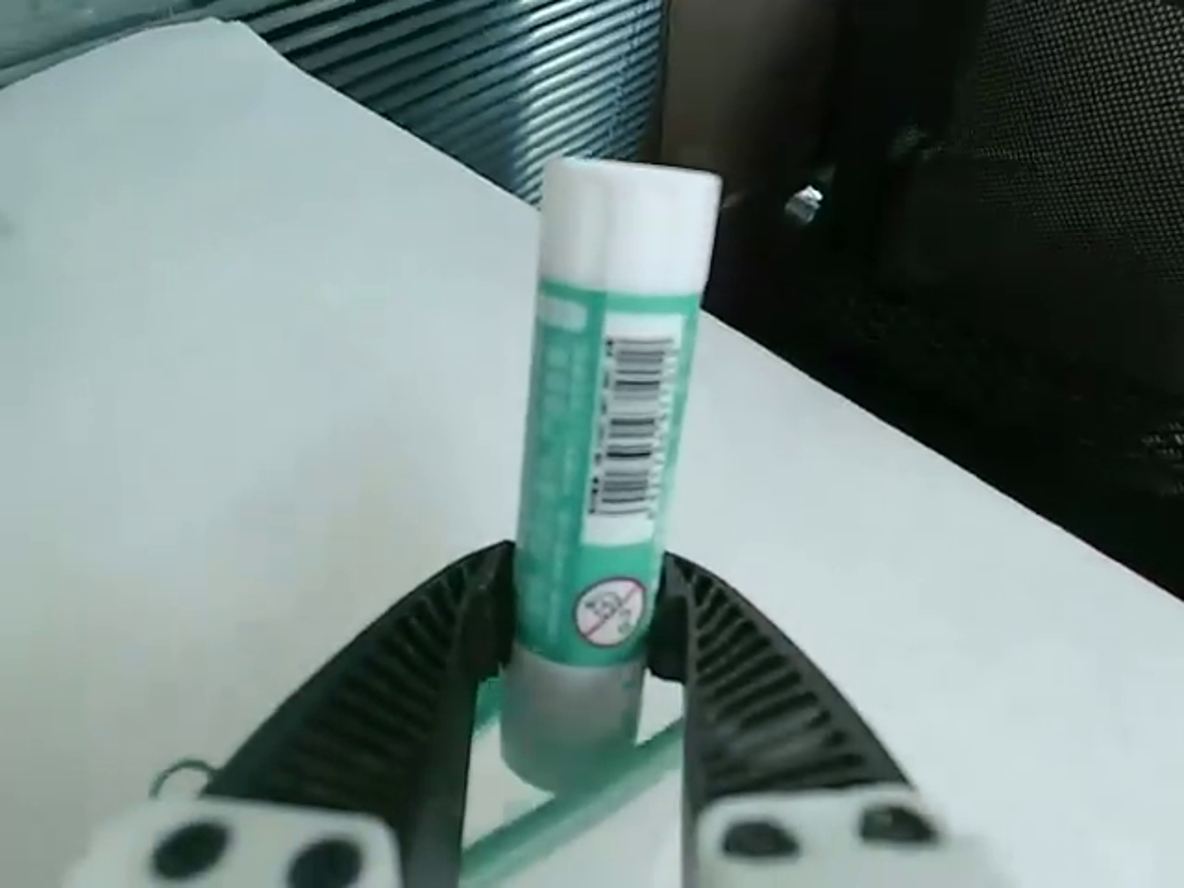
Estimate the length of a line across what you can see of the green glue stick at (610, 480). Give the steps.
Actual size ≈ 2.1 cm
Opposite edges: (522, 470), (669, 487)
Size in pixels = √((669 − 522)² + (487 − 470)²) = 148 px
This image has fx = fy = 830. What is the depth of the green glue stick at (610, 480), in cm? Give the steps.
Depth = focal length × actual size ÷ size in pixels = 830 × 2.1 ÷ 148 = 11.8 cm
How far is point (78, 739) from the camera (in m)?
0.283
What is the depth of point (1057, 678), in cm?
34.4
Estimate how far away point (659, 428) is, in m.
0.114
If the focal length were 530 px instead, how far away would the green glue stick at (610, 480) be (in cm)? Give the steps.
Depth = focal length × actual size ÷ size in pixels = 530 × 2.1 ÷ 148 = 7.5 cm
